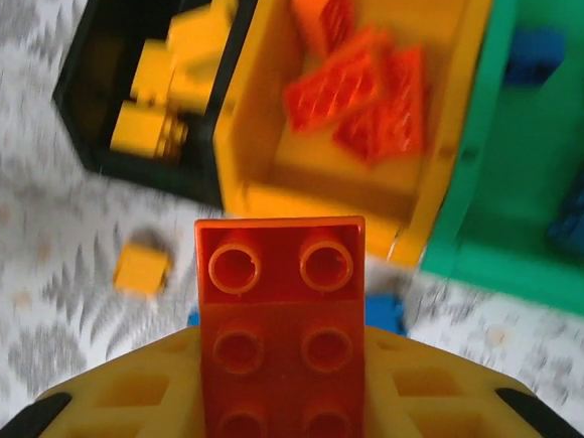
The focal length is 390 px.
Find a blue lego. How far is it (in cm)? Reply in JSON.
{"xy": [534, 55], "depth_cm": 21.9}
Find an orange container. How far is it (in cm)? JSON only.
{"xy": [254, 161], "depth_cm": 24.8}
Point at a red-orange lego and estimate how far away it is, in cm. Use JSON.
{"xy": [282, 317], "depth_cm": 6.9}
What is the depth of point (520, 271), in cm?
19.5
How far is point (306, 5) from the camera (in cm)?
22.8
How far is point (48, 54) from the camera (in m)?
0.365
